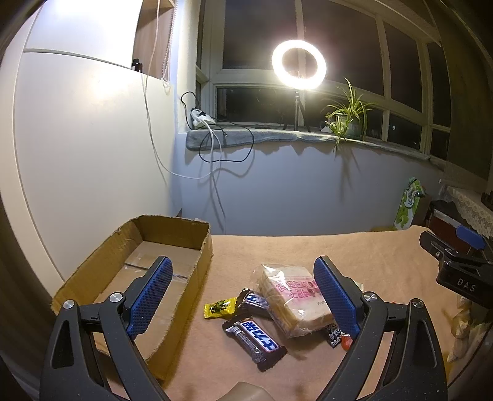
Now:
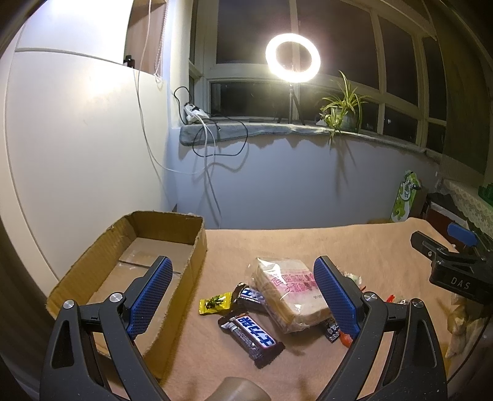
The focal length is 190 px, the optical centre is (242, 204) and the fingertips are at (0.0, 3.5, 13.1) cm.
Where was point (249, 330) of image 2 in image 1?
[253, 334]
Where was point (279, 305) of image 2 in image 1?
[283, 311]
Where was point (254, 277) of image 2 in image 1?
[258, 283]
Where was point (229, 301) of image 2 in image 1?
[233, 306]
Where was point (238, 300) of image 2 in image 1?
[242, 305]
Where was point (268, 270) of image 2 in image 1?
[273, 276]
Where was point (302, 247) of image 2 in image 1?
[307, 254]
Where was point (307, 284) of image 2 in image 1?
[311, 291]
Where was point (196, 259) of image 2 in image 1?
[202, 264]
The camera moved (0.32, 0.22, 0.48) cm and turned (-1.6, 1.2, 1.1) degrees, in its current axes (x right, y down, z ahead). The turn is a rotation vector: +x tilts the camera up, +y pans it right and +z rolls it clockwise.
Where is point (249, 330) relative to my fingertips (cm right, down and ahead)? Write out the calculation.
Same point in image 1: (253, 334)
Lens distortion: too large to triangulate
Depth by eye ≈ 18.1 cm
Right of the camera ≈ 0.7 cm
Down from the camera ≈ 14.2 cm
Offset = (right, down, depth) − fingertips = (0.7, 14.2, 18.1) − (0.0, 3.5, 13.1) = (0.7, 10.7, 5.0) cm
Between the fingers? no
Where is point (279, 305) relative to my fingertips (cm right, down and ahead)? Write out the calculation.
Same point in image 1: (283, 311)
Lens distortion: too large to triangulate
Depth by eye ≈ 18.2 cm
Right of the camera ≈ 4.0 cm
Down from the camera ≈ 10.9 cm
Offset = (right, down, depth) − fingertips = (4.0, 10.9, 18.2) − (0.0, 3.5, 13.1) = (4.0, 7.4, 5.1) cm
Between the fingers? no
